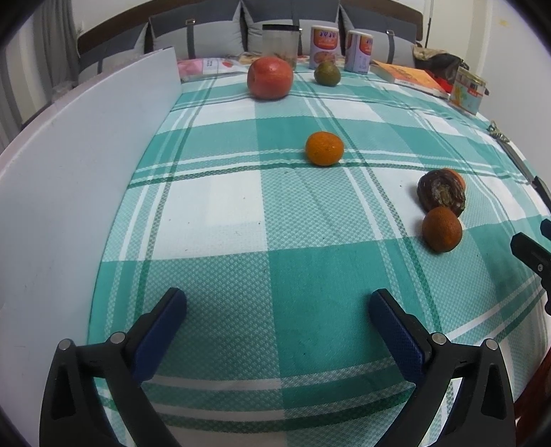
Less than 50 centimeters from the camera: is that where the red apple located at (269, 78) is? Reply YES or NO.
YES.
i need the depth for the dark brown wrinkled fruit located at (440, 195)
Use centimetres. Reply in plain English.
In camera coordinates, the dark brown wrinkled fruit located at (440, 195) has a depth of 13.4 centimeters.
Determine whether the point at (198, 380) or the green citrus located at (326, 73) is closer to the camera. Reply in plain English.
Comparing the point at (198, 380) and the green citrus located at (326, 73), the smaller distance from the camera belongs to the point at (198, 380).
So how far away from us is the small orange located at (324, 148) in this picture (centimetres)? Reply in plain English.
Seen from the camera, the small orange located at (324, 148) lies at a depth of 16.4 centimeters.
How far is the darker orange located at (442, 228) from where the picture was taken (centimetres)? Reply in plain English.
In this image, the depth of the darker orange located at (442, 228) is roughly 11.2 centimeters.
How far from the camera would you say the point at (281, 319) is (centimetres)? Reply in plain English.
The point at (281, 319) sits 10.3 centimeters from the camera.
